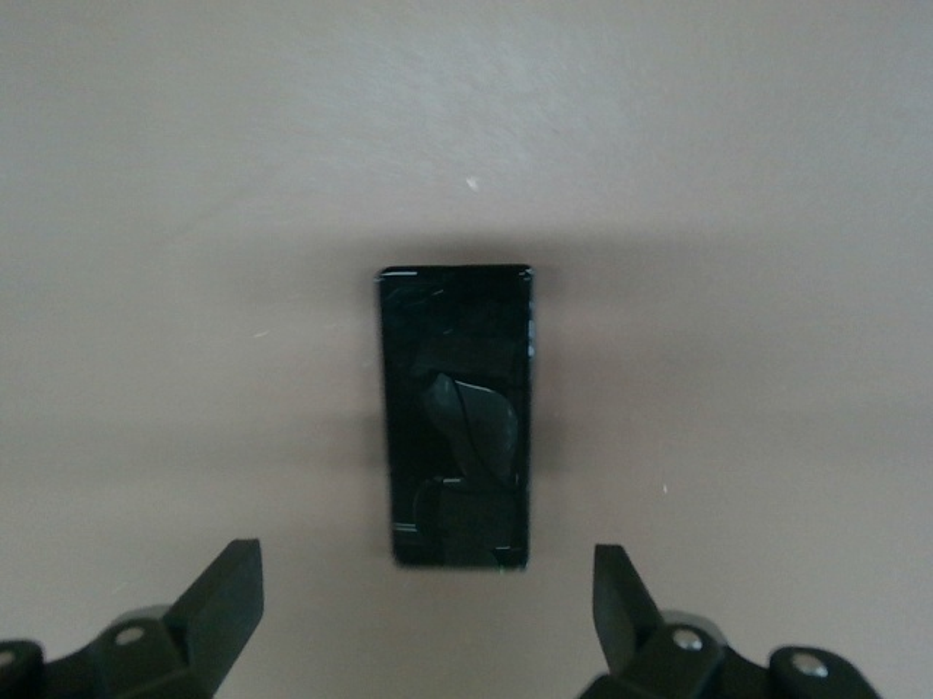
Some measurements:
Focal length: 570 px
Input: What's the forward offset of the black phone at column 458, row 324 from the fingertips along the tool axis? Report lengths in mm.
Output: 98
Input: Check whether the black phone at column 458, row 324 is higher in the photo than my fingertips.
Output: yes
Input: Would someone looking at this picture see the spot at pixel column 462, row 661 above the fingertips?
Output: no
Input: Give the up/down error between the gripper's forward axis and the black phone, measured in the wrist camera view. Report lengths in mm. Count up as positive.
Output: 61
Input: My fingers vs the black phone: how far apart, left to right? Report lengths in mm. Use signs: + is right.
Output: 6
